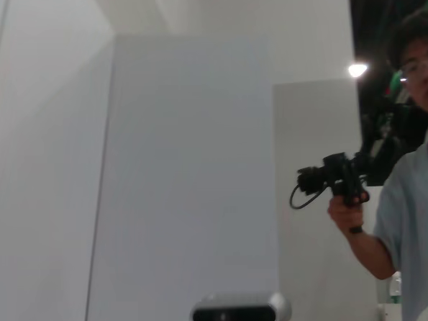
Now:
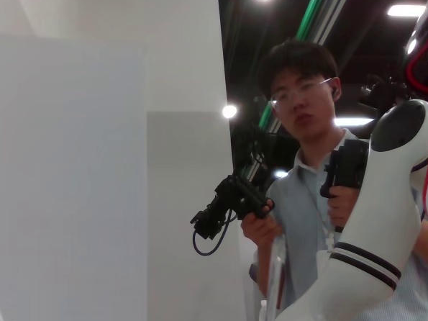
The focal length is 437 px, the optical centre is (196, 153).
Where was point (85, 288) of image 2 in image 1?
[222, 259]
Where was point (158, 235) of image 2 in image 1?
[283, 204]
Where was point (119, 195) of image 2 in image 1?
[248, 176]
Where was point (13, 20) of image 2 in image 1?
[147, 12]
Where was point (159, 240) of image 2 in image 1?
[284, 209]
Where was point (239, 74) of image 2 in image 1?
[368, 28]
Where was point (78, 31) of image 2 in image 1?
[202, 8]
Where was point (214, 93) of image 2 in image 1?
[339, 58]
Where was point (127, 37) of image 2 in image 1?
[248, 9]
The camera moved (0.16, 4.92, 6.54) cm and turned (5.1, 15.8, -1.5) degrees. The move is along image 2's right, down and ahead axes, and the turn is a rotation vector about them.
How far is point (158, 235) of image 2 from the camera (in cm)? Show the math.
Match in image 1: (283, 204)
Lens distortion: small
Without the rotation = (283, 204) rotated by (-5.1, -15.8, 1.5) degrees = (160, 244)
Parallax in y = 244 - 235 = 9 px, too small to triangulate
Estimated depth ~ 179.0 cm
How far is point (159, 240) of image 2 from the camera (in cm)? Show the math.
Match in image 1: (284, 209)
Lens distortion: small
Without the rotation = (284, 209) rotated by (-5.1, -15.8, 1.5) degrees = (161, 249)
Parallax in y = 249 - 240 = 9 px, too small to triangulate
Estimated depth ~ 178.3 cm
